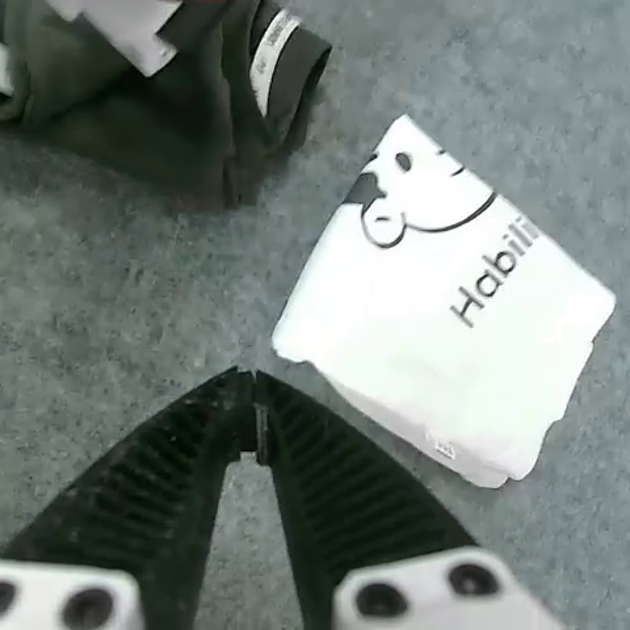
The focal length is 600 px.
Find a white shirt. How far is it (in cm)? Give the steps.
Position in the image: (446, 316)
Edge pixels: (379, 423), (517, 209)
Size in the image = sqrt((517 - 379)^2 + (423 - 209)^2) = 255 px
Physical size ≈ 13.6 cm
Depth = focal length * physical size / size in the image = 600 * 13.6 / 255 = 32.0 cm
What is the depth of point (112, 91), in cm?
24.7
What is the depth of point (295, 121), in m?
0.294
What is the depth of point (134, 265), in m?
0.272
